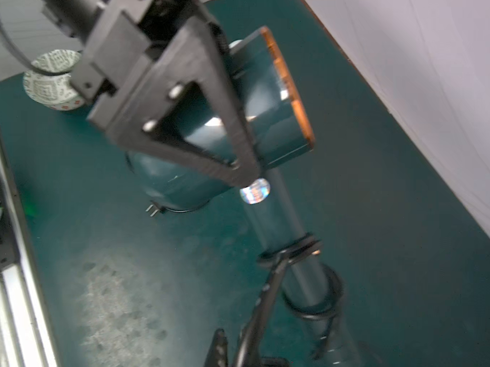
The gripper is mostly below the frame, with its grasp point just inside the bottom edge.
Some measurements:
the handle at [286, 226] distance along gripper axis	8 centimetres
the handle at [286, 226] side relative to gripper (left/right)	right
